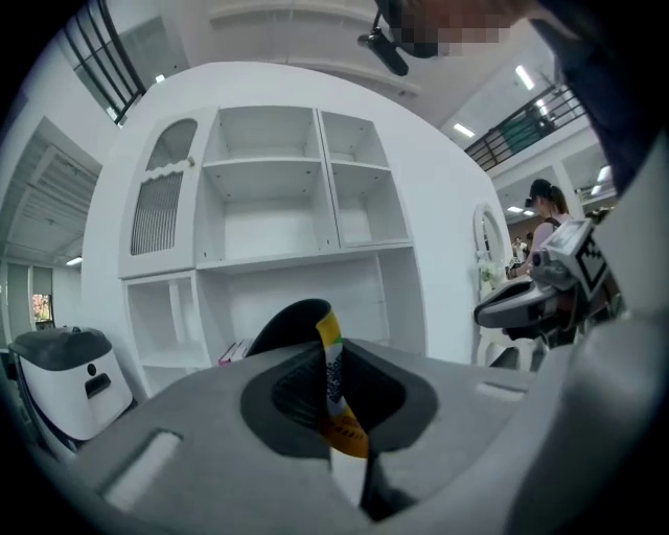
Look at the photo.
the shelves at (x=272, y=210) observed depth: 637 mm
the surface at (x=208, y=251) depth value: 410 mm
the surface at (x=330, y=269) depth (from camera): 715 mm
deeper of the surface at (x=216, y=178) and the surface at (x=260, y=297): The surface at (x=260, y=297)
the shelves at (x=272, y=210) to the surface at (x=468, y=207) dist: 1489 mm
